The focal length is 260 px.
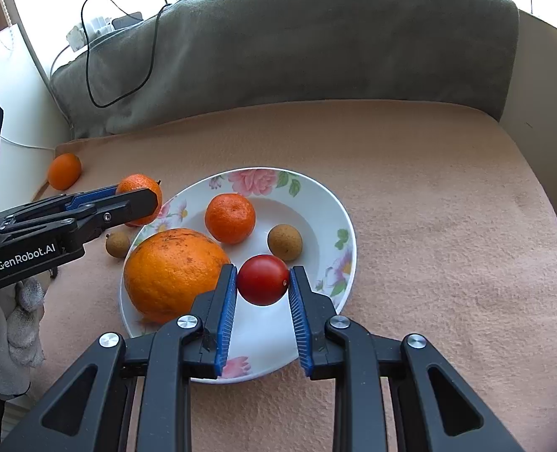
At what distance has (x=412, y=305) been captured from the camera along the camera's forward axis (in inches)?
6.02

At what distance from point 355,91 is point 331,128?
73mm

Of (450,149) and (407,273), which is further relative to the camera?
(450,149)

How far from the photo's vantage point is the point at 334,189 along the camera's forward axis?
236 millimetres

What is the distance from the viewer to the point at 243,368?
0.412 ft

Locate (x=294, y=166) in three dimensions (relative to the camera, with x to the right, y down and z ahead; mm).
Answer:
(17, -62, 266)

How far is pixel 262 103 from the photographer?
13.20 inches

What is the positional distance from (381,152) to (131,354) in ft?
0.89

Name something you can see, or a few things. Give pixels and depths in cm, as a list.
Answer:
- orange [65,171]: 34.6 cm
- red cherry tomato [263,280]: 11.2 cm
- white floral plate [325,203]: 19.0 cm
- brown longan [285,241]: 18.3 cm
- small mandarin [231,218]: 19.5 cm

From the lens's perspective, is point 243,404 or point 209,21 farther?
point 209,21

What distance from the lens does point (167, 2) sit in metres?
0.69

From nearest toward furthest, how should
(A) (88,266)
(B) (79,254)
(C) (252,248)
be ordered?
(B) (79,254), (C) (252,248), (A) (88,266)

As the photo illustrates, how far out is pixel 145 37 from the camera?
0.26 metres

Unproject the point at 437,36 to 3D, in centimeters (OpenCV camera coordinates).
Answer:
(19.9, -22.0, 20.2)

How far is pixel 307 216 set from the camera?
0.20m

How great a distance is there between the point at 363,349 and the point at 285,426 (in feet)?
0.34

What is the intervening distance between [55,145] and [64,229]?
550 millimetres

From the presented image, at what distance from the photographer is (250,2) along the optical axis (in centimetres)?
21.6
